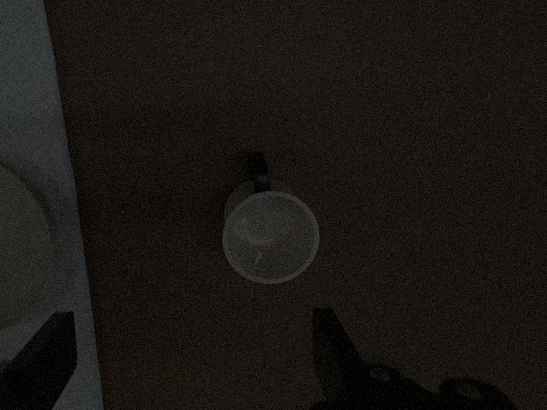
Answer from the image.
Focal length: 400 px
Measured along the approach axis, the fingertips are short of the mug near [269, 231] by 309 millimetres.
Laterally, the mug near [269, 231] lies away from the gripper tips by 72 millimetres to the right.
